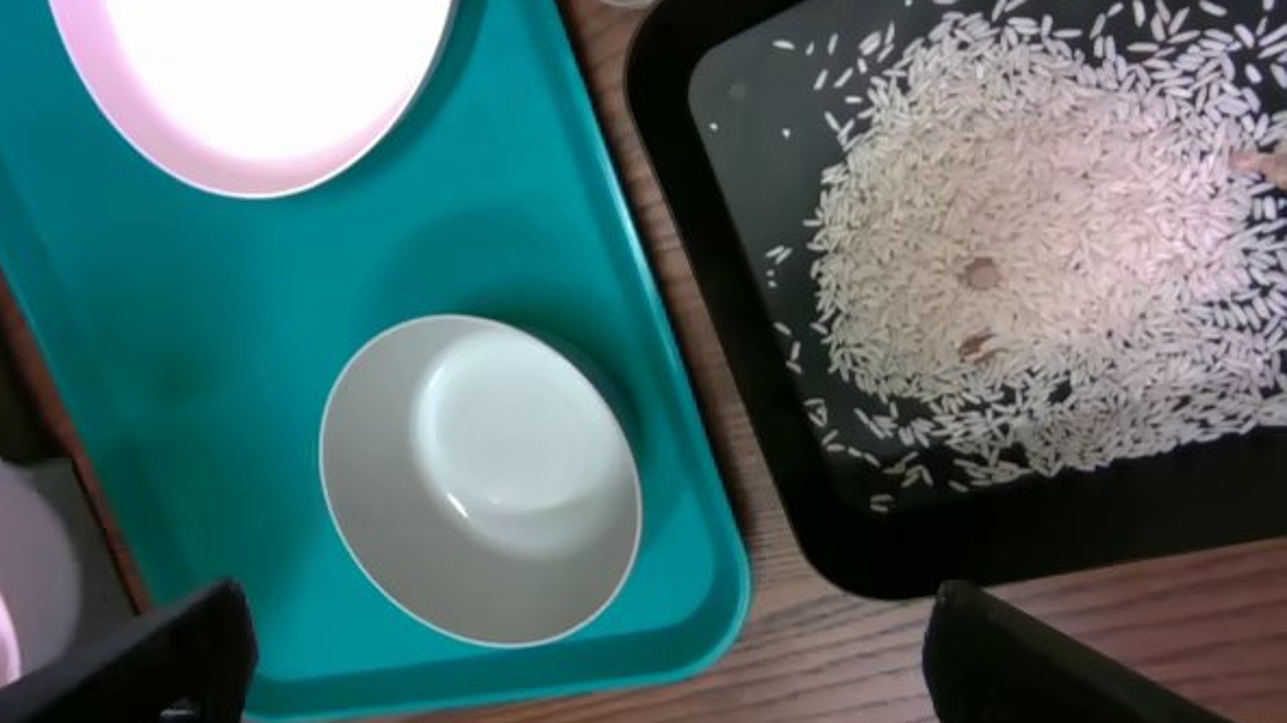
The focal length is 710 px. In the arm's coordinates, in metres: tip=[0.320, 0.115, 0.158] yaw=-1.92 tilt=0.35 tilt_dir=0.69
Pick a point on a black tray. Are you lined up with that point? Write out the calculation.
Black tray: pixel (1192, 500)
Spot straight below the gripper: (726, 357)
Error right in the image ≈ 0.132 m
Error up in the image ≈ -0.030 m
Image right, in the arm's axes = (cos(yaw), sin(yaw)) = (cos(-1.92), sin(-1.92)) = (-0.342, -0.940)
Image up, in the arm's axes = (-sin(yaw), cos(yaw)) = (0.940, -0.342)
Move = error right × image right + error up × image up = 0.132 × (-0.342, -0.940) + (-0.030) × (0.940, -0.342) = (-0.073, -0.114) m
Goal = tip + move = (0.320, 0.115) + (-0.073, -0.114) = (0.247, 0.001) m
Length of the move = √((-0.073)² + (-0.114)²) = 0.135 m
Lined up (within 0.02 m)? 0.135 ≥ 0.02, so no
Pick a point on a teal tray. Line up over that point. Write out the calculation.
Teal tray: pixel (205, 298)
Spot straight below the gripper: (726, 357)
Error right in the image ≈ -0.237 m
Error up in the image ≈ 0.005 m
Image right, in the arm's axes = (cos(yaw), sin(yaw)) = (cos(-1.92), sin(-1.92)) = (-0.342, -0.940)
Image up, in the arm's axes = (-sin(yaw), cos(yaw)) = (0.940, -0.342)
Move = error right × image right + error up × image up = -0.237 × (-0.342, -0.940) + 0.005 × (0.940, -0.342) = (0.086, 0.221) m
Goal = tip + move = (0.320, 0.115) + (0.086, 0.221) = (0.406, 0.336) m
Length of the move = √(0.086² + 0.221²) = 0.237 m
Already lined up (within 0.02 m)? 0.237 ≥ 0.02, so no
